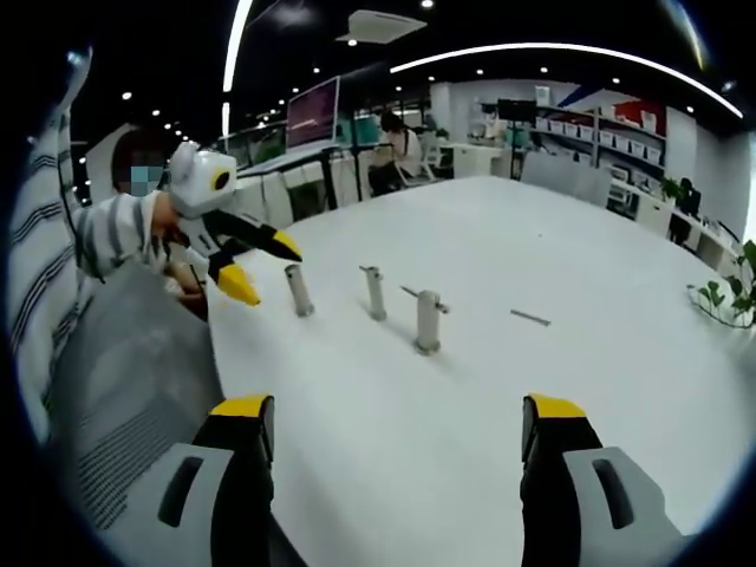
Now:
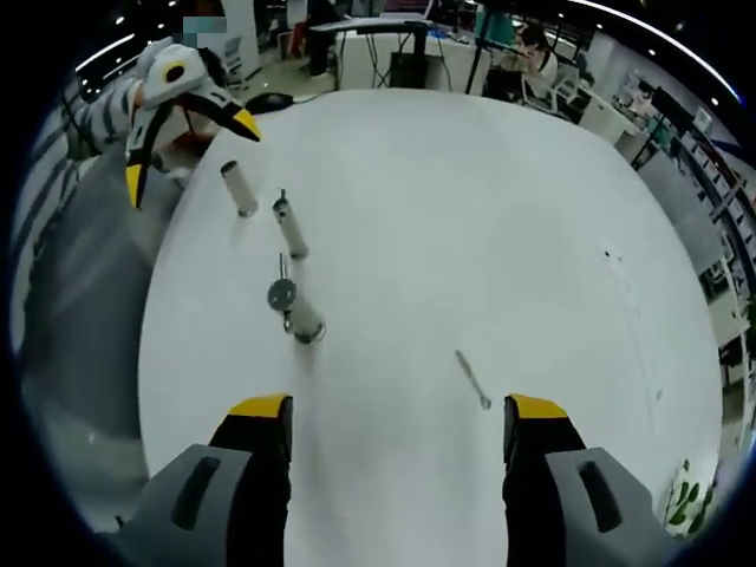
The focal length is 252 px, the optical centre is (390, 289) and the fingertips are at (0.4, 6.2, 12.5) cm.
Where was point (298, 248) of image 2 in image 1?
[379, 311]
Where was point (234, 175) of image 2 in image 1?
[296, 276]
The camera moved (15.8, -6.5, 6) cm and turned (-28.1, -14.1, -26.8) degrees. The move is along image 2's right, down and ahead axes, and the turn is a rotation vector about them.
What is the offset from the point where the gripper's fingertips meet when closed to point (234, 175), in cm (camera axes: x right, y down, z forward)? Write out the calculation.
Match in image 1: (296, 276)
Lens distortion: too large to triangulate
Depth by eye ~ 18.7 cm
Right of the camera ~ -14.8 cm
Down from the camera ~ -10.8 cm
From the fingertips = (right, down, depth) - fingertips = (-14.8, -10.8, 18.7) - (0.4, 6.2, 12.5) = (-15.2, -17.0, 6.2) cm
Between the fingers? no
